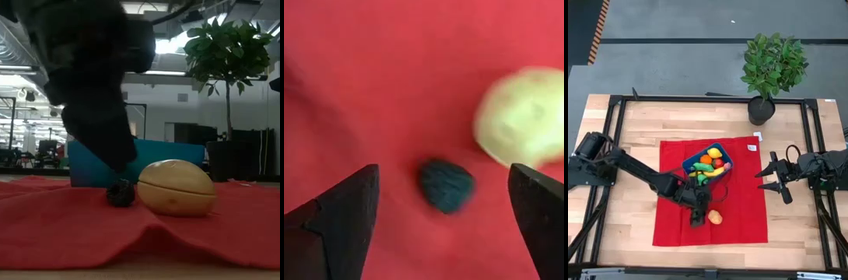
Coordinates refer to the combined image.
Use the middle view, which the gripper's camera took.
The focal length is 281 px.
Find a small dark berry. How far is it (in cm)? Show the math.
Location: (445, 184)
Opposite edges: (419, 171), (469, 199)
Size in the image = √((469 − 419)² + (199 − 171)²) = 57 px
True size ≈ 2.9 cm
Distance from the camera = focal length × true size / size in the image = 281 × 2.9 / 57 = 14.3 cm
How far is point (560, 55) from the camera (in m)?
0.17
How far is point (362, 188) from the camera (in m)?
0.09
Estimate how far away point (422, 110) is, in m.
0.15
